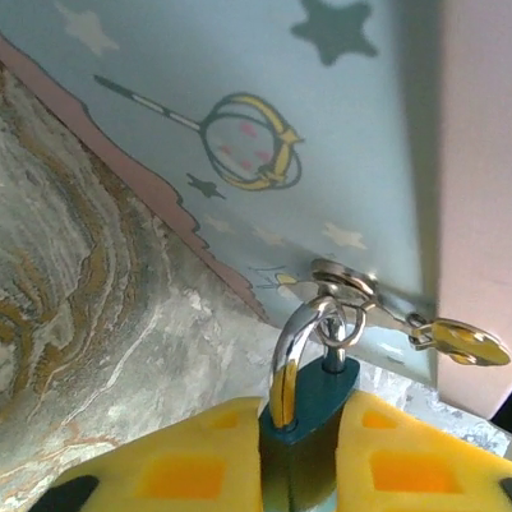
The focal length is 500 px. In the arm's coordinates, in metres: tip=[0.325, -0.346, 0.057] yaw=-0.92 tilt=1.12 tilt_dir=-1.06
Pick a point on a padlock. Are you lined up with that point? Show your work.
Padlock: at (307, 448)
Spot straight below the gripper: (128, 356)
Gap right in the image ≈ -0.006 m (as if seen from straight overhead; perspective puts the point's pixel right of the landing spot)
Gap up in the image ≈ 0.004 m
Image right, in the arm's axes = (cos(yaw), sin(yaw)) = (cos(-0.92), sin(-0.92)) = (0.606, -0.796)
Image up, in the arm's axes = (-sin(yaw), cos(yaw)) = (0.796, 0.606)
Move = gap right · image right + gap up · image up = -0.006 · (0.606, -0.796) + 0.004 · (0.796, 0.606) = (0.000, 0.007) m
New position = tip + move = (0.325, -0.346) + (0.000, 0.007) = (0.325, -0.339) m
Length of the move = √(0.000² + 0.007²) = 0.007 m
Lined up (within 0.02 m)? 0.007 < 0.02, so yes
